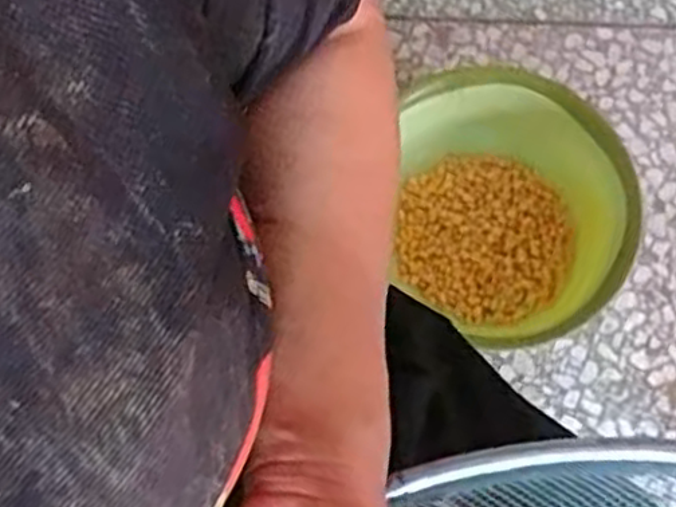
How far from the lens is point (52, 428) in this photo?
0.23 m

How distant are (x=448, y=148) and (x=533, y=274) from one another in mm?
155

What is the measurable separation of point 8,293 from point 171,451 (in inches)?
2.60

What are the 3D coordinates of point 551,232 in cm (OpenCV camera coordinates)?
(20.9, -2.0, 84.1)

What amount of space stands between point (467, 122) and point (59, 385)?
67.2cm

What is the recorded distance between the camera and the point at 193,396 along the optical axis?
0.25 meters

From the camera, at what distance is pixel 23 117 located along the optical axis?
0.22 m

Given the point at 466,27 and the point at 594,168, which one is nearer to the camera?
the point at 594,168

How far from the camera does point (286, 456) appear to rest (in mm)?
313

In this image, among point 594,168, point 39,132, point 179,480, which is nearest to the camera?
point 39,132

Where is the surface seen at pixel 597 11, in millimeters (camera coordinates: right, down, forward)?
(281, -262, 938)

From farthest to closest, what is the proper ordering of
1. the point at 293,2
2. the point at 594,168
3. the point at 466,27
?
the point at 466,27 > the point at 594,168 > the point at 293,2

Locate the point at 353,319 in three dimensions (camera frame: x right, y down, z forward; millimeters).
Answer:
(6, 26, 339)

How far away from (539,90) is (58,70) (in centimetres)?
63.9

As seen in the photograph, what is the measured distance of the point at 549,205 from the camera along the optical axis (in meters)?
0.85

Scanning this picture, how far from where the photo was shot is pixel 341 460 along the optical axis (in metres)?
0.30

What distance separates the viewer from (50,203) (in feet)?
0.74

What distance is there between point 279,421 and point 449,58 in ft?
2.20

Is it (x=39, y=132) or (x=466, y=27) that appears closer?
(x=39, y=132)

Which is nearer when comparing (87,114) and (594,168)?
(87,114)

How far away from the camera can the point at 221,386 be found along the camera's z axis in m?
0.26

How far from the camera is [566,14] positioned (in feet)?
3.07
